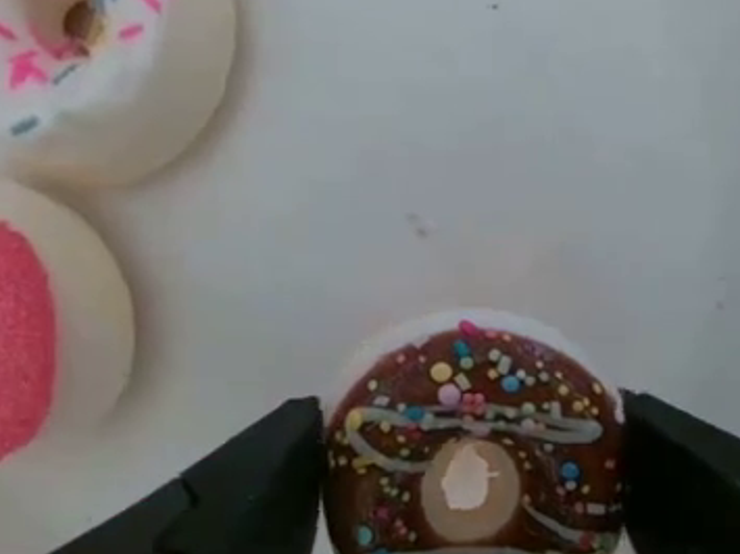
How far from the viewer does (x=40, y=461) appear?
124 millimetres

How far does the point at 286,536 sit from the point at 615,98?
0.265ft

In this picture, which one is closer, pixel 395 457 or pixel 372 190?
pixel 395 457

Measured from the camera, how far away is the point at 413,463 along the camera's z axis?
0.295 ft

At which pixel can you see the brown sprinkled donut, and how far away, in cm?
[470, 488], 9.2 cm

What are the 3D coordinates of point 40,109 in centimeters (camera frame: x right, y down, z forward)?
(-4.9, -2.5, 10.2)

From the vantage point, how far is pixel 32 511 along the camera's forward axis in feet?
0.412

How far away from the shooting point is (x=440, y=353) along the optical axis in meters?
0.091

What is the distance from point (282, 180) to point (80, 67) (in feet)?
0.112

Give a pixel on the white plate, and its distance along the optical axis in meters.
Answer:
(726, 159), 0.104 meters

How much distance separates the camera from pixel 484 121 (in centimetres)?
10.8

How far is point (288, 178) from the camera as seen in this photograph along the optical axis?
111 millimetres

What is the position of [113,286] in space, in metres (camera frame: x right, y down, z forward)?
(-0.043, 0.002, 0.116)

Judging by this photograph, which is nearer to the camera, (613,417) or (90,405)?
(613,417)

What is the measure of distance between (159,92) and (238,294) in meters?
0.034

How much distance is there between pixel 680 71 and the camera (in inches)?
4.07

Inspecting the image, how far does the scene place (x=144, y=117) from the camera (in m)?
0.104
